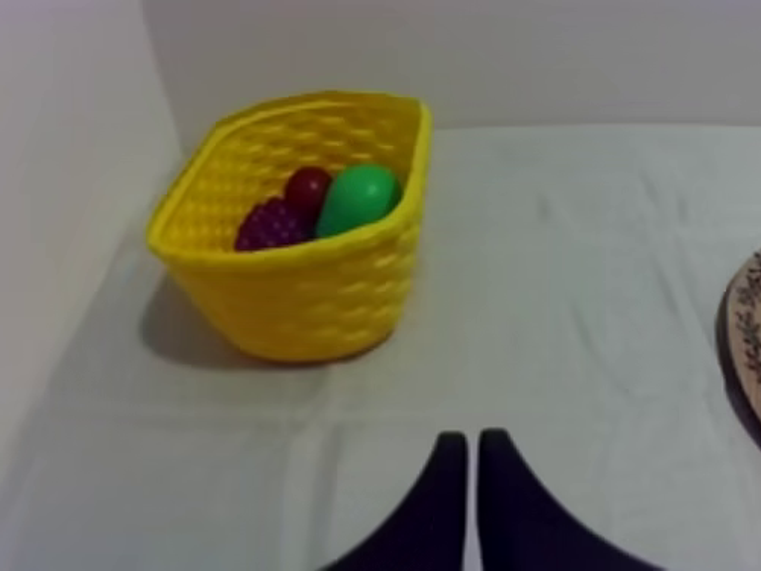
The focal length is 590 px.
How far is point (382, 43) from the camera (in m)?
0.571
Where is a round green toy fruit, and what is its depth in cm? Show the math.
Position in the image: (365, 193)
Endpoints: (322, 208), (396, 182)
Apparent size = sqrt((396 - 322)**2 + (208 - 182)**2) = 78 px
Physical size ~ 5.6 cm
Distance = focal length * physical size / apparent size = 590 * 5.6 / 78 = 42.4 cm
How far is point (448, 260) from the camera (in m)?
0.463
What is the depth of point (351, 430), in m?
0.346
